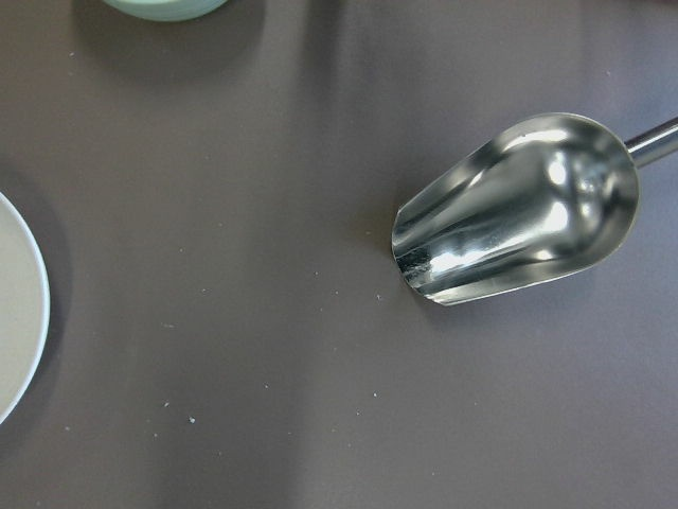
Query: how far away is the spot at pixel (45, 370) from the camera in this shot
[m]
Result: 0.315 meters
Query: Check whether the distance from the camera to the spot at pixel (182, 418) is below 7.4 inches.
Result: Nope
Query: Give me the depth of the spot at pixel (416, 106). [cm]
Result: 34.0 centimeters
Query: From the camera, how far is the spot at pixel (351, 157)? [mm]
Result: 335 millimeters
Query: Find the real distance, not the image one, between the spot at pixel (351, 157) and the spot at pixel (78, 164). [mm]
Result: 184 millimeters
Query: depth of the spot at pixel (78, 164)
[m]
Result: 0.330 meters
